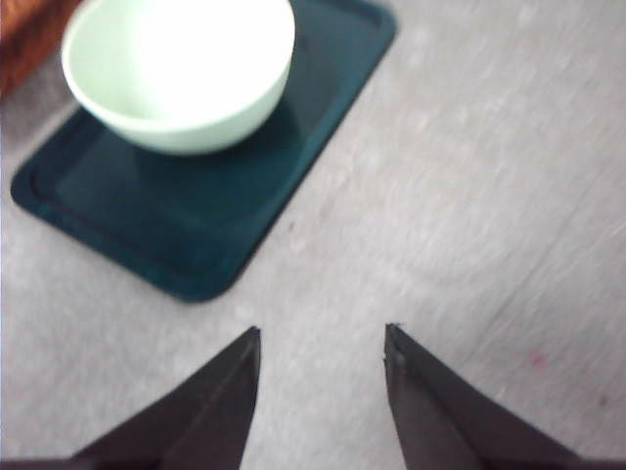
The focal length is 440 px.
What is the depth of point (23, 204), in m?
0.28
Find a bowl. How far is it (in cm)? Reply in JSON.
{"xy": [181, 69], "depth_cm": 30.9}
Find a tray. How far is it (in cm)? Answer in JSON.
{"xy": [197, 216], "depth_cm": 27.5}
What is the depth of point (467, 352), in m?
0.24
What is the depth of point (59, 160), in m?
0.29
